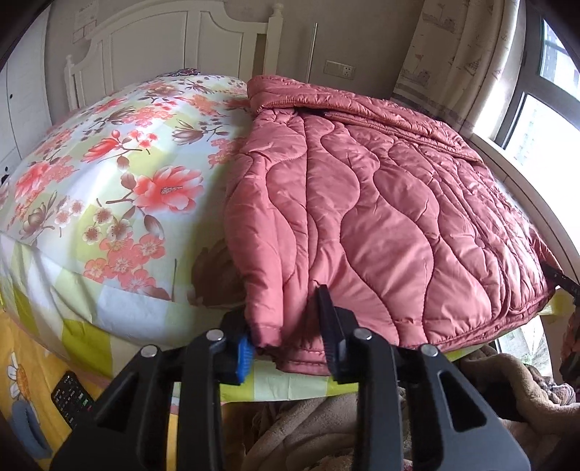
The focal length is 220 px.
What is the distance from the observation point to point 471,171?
30.8 centimetres

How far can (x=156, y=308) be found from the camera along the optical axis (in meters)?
0.12

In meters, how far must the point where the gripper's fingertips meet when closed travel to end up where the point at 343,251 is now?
0.05

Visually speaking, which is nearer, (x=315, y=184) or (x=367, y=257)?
(x=367, y=257)

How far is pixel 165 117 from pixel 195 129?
2.28 inches

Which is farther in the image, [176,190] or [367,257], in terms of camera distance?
[176,190]

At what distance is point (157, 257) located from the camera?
0.452 feet

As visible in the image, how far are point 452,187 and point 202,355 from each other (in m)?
0.31

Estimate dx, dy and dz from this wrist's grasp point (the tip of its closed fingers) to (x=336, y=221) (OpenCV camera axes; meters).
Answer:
(0.034, -0.047, 0.029)

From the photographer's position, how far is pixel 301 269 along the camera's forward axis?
0.406 feet

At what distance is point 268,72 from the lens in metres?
0.95

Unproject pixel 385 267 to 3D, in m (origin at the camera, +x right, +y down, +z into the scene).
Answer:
(0.063, 0.019, 0.138)

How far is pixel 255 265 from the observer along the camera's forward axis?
0.11 meters

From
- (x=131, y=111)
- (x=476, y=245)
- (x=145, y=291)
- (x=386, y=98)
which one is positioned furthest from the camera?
(x=386, y=98)

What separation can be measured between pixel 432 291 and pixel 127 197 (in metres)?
0.27

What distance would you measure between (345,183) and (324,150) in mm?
59

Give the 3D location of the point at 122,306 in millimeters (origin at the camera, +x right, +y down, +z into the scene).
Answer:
(-108, 44, 110)

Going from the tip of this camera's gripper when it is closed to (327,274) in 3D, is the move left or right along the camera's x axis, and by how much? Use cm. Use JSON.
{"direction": "right", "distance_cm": 2.3}

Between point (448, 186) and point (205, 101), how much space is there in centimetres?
44.7

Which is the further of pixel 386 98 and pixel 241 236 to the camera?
pixel 386 98

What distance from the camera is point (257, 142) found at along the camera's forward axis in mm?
213

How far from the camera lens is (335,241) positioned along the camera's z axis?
0.15 m

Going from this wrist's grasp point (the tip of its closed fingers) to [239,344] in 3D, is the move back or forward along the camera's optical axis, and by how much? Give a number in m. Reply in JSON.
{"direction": "back", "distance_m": 0.054}

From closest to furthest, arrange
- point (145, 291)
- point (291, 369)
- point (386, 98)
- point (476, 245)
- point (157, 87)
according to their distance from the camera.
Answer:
point (291, 369), point (145, 291), point (476, 245), point (157, 87), point (386, 98)

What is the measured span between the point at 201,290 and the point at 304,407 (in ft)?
0.57

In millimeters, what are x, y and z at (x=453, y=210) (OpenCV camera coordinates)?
(170, -30, 186)

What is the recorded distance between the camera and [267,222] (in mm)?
129
